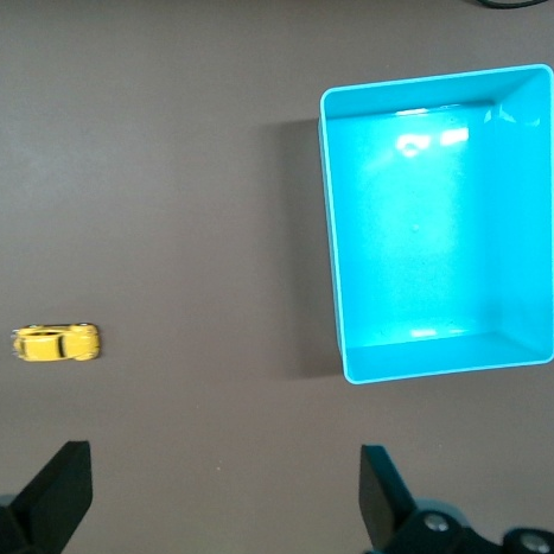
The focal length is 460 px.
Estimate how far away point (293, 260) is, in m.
0.597
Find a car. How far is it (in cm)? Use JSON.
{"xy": [55, 343], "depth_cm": 59.3}
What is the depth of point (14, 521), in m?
0.110
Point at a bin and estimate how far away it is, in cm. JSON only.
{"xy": [434, 225], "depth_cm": 59.0}
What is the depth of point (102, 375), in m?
0.623
